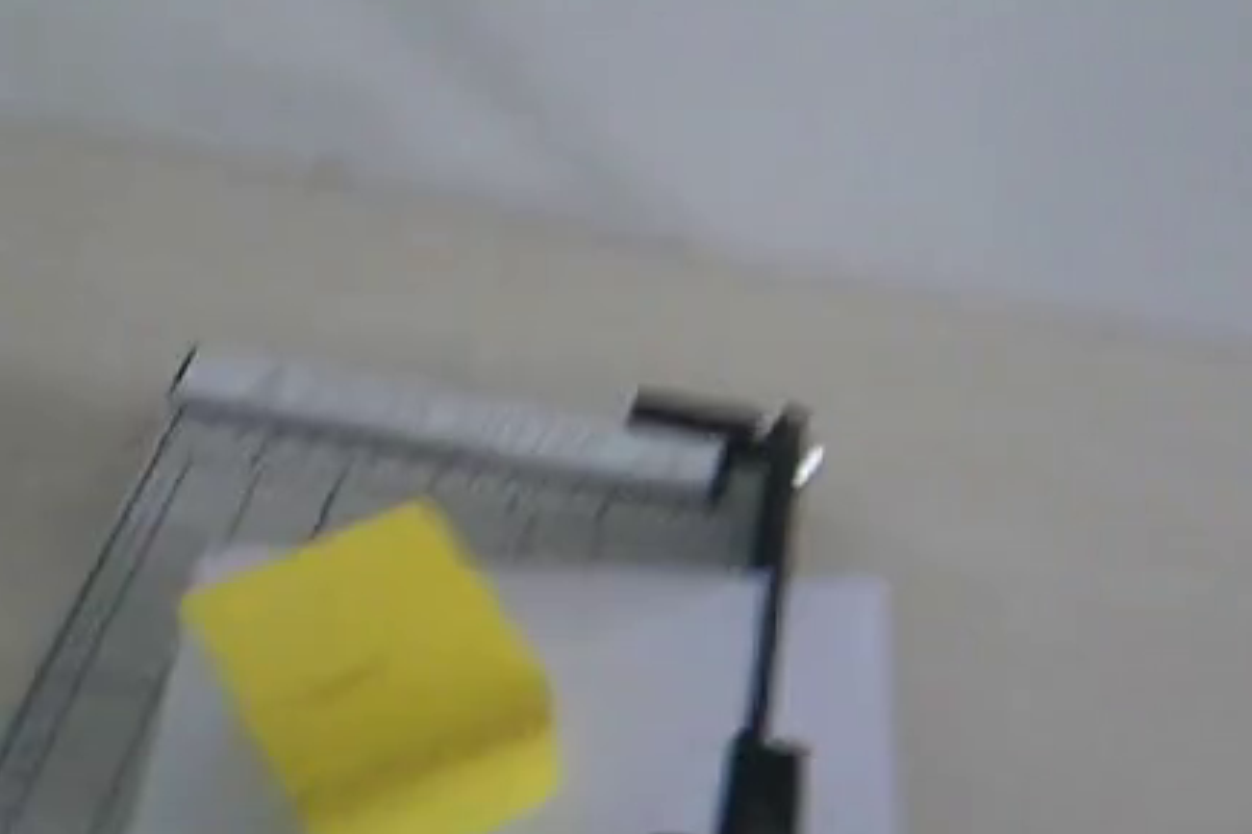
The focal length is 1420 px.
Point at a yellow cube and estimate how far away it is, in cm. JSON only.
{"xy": [388, 688], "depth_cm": 30.8}
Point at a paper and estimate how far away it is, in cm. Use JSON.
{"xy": [644, 647], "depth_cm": 38.7}
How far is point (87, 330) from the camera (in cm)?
49.8
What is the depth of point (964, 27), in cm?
44.7
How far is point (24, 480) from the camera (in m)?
0.46
